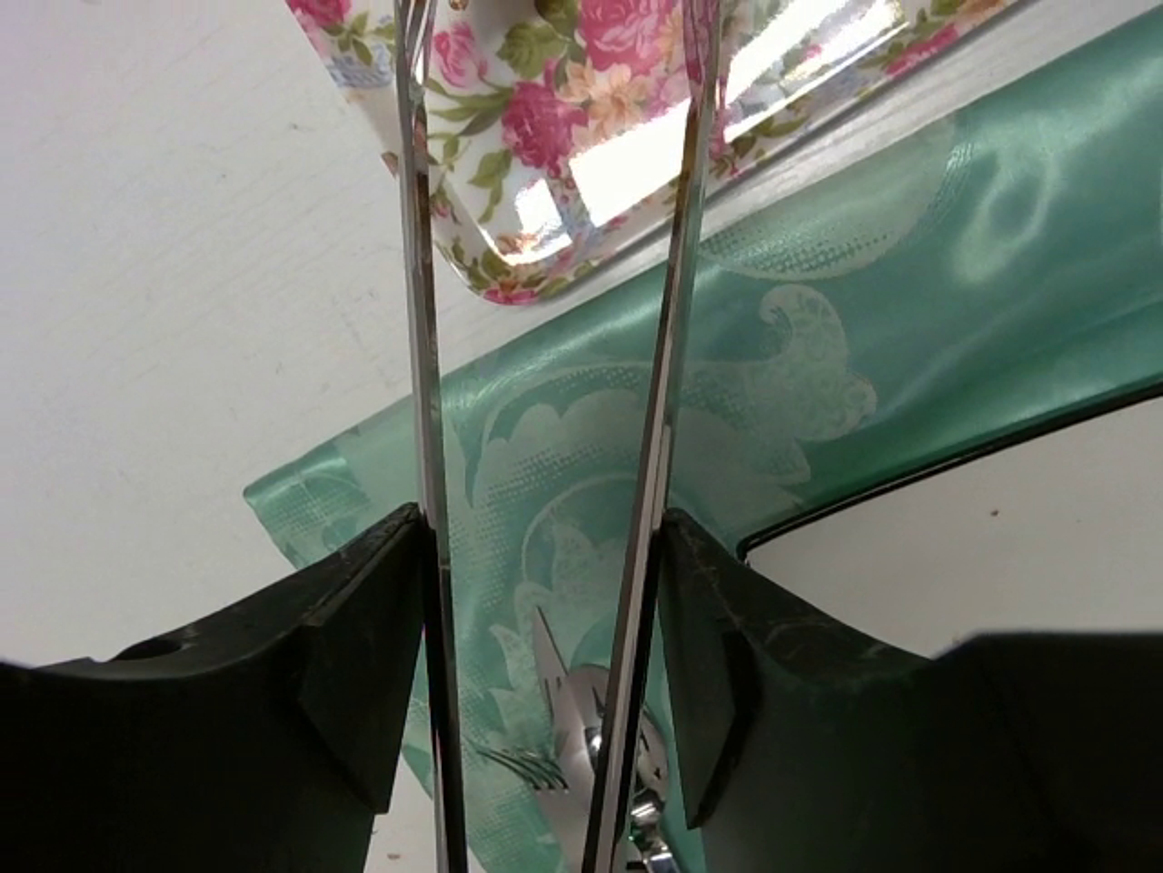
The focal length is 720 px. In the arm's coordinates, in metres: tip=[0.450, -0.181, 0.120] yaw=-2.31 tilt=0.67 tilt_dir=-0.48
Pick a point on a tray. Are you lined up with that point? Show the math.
Tray: at (558, 99)
Going straight down, the gripper lands at: (612, 425)
Offset right in the picture ≈ -0.018 m
Offset up in the picture ≈ 0.104 m
Picture right, in the arm's axes = (cos(yaw), sin(yaw)) = (cos(-2.31), sin(-2.31)) = (-0.674, -0.739)
Picture up, in the arm's axes = (-sin(yaw), cos(yaw)) = (0.739, -0.674)
Move = offset right × picture right + offset up × picture up = -0.018 × (-0.674, -0.739) + 0.104 × (0.739, -0.674) = (0.089, -0.057) m
Goal = tip + move = (0.450, -0.181) + (0.089, -0.057) = (0.539, -0.238) m
Distance to move = √(0.089² + (-0.057)²) = 0.106 m
Lined up (within 0.02 m)? 0.106 ≥ 0.02, so no
